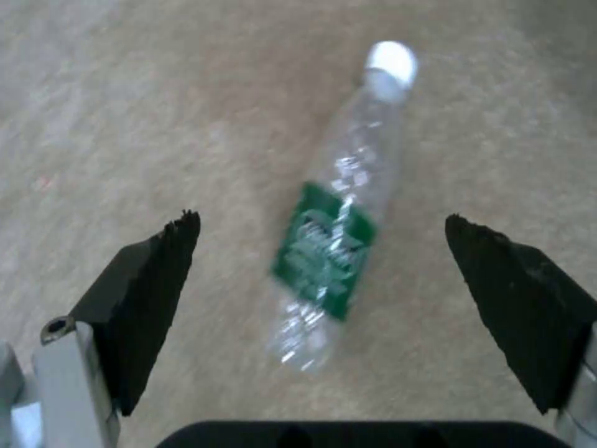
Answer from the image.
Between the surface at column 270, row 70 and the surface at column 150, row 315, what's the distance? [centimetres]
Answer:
22.2
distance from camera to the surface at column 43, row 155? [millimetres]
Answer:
308
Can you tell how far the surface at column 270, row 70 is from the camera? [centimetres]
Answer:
27.2
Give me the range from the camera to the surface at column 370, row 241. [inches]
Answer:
8.2
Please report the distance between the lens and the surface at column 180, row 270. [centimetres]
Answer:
11.0
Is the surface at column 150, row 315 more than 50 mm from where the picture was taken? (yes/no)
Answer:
Yes.
